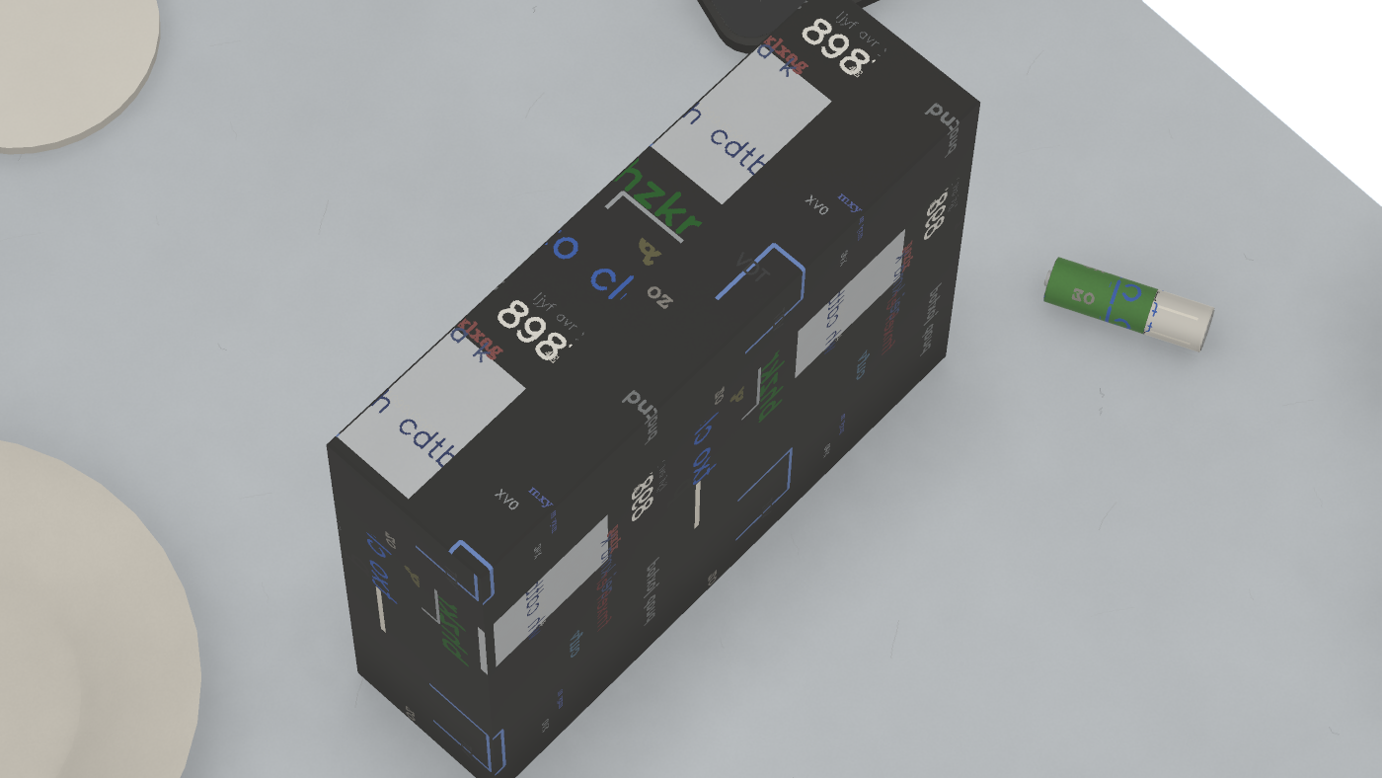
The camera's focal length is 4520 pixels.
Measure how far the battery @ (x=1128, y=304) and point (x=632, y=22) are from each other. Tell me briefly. roughly 18 centimetres
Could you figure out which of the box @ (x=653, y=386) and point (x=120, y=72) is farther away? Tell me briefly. It's point (x=120, y=72).
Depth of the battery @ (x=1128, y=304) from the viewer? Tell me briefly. Somewhere near 136 centimetres.
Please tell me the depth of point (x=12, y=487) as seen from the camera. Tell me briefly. Looks like 133 centimetres.
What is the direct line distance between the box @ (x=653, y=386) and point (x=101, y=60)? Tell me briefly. Looks like 30 centimetres.
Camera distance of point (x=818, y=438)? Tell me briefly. Maybe 132 centimetres.
